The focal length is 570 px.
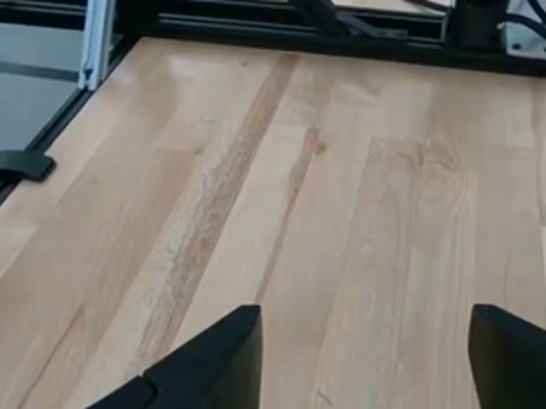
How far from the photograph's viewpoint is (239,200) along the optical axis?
17.76 inches

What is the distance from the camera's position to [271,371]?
13.52 inches

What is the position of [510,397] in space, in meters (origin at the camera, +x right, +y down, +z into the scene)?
(0.037, 0.030, 0.084)

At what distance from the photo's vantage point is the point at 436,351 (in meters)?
0.34

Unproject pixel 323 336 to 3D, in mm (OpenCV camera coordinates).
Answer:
(33, 84, 358)

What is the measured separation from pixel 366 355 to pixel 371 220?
11.7 centimetres

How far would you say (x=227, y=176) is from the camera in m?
0.47

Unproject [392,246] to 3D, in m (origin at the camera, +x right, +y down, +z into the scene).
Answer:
(0.088, 0.031, 0.408)

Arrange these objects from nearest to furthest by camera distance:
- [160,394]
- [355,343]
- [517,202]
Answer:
[160,394]
[355,343]
[517,202]

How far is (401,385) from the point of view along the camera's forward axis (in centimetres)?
33.0

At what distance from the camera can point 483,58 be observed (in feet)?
1.82

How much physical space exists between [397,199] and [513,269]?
0.337ft

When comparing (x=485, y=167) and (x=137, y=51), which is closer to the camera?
(x=485, y=167)

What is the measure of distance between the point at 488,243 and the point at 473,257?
1.9 centimetres

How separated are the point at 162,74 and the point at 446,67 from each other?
0.29 m

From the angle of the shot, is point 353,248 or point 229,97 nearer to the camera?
point 353,248

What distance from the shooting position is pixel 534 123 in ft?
1.64

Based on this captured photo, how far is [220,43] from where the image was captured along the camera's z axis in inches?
24.62

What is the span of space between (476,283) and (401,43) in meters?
0.29

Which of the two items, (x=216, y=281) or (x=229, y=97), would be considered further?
(x=229, y=97)

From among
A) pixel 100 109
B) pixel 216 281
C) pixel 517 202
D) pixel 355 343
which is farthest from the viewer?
pixel 100 109

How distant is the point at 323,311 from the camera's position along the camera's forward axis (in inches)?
14.65

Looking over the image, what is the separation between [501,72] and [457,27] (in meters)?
0.06
